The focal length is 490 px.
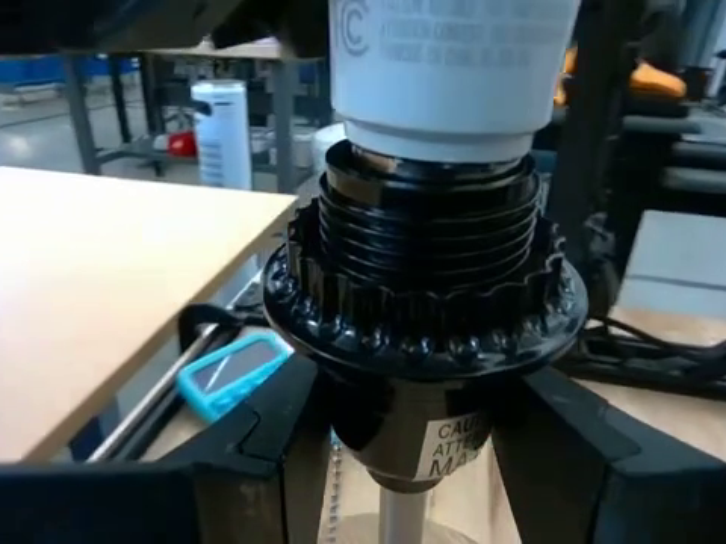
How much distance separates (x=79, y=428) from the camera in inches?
17.90

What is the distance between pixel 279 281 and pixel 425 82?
1.62 inches

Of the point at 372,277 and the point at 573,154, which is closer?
the point at 372,277

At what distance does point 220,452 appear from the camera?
0.060 meters

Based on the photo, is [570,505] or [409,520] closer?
[570,505]

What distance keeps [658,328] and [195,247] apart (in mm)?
668

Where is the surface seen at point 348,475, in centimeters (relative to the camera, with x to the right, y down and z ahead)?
(-1.2, 16.9, 40.4)

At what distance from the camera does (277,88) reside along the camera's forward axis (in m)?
2.255

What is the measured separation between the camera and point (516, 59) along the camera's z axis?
0.203ft

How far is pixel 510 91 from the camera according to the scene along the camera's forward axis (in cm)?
6.3

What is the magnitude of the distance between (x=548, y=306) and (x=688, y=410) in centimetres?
52.6

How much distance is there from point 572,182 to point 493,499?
0.910ft

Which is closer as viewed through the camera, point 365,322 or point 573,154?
point 365,322

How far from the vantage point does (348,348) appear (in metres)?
0.073

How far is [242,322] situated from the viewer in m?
0.562

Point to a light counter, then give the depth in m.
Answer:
(12, 287), 0.642 m

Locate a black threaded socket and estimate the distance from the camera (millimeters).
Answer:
(424,280), 73 millimeters

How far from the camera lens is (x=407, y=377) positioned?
69 mm

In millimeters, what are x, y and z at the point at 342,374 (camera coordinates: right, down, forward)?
(-3, 16, 75)
